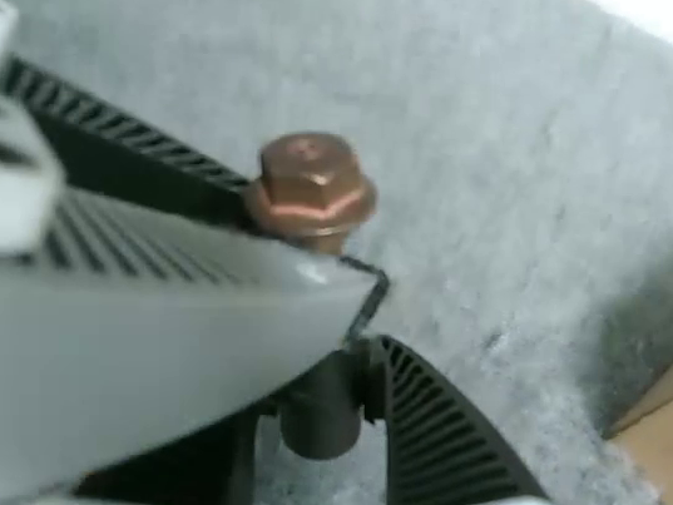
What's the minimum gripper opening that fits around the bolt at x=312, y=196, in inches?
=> 0.8 inches.
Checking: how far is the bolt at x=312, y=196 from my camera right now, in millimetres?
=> 91 millimetres.
